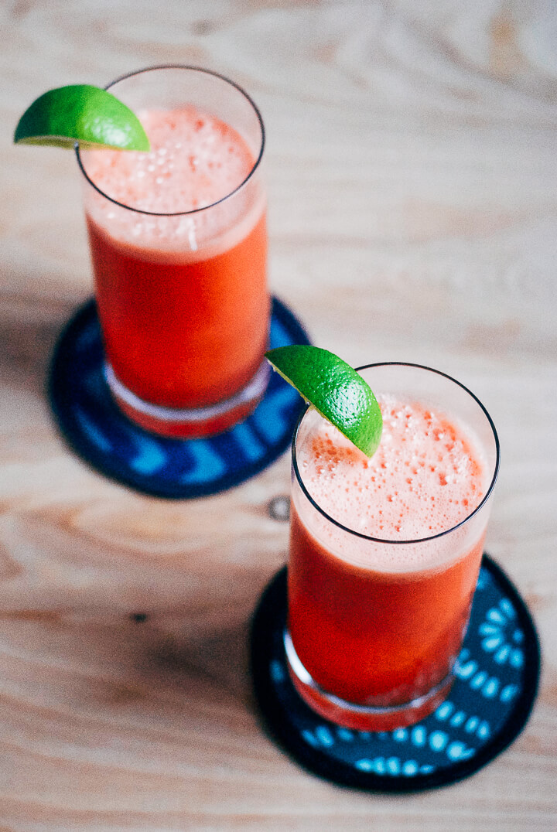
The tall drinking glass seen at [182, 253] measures 67 mm across.
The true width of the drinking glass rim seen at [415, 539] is 61 mm.
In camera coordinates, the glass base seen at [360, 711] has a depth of 533 mm.
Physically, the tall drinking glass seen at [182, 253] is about 144 mm in length.
